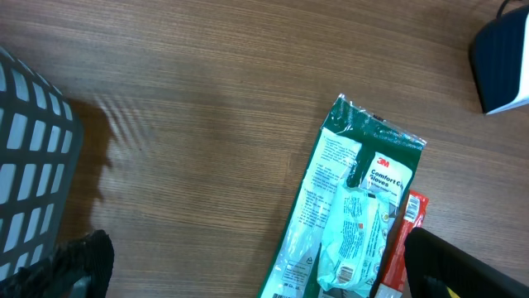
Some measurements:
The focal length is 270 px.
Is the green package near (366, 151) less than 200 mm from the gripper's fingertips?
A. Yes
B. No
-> B
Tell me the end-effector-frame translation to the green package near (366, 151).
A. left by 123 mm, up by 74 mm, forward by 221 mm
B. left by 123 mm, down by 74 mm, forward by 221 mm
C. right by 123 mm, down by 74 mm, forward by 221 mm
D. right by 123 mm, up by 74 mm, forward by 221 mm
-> C
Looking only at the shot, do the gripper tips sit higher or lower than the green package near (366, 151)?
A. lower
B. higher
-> A
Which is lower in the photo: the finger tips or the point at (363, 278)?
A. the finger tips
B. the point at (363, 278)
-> B
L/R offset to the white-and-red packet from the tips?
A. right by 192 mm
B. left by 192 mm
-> A
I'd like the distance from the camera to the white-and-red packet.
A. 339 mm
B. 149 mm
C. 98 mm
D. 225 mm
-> A
